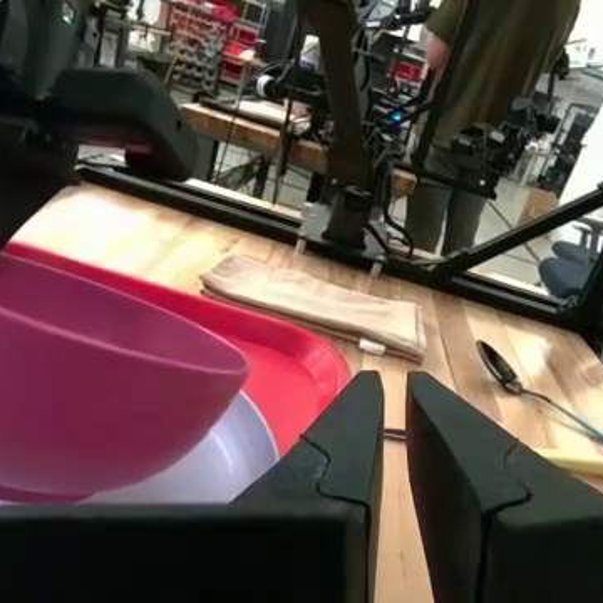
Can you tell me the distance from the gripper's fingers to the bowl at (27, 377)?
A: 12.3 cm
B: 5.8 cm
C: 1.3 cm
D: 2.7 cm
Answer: A
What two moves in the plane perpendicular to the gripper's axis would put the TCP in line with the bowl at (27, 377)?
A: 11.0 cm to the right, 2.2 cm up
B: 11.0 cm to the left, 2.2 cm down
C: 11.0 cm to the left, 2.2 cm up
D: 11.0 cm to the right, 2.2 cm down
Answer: B
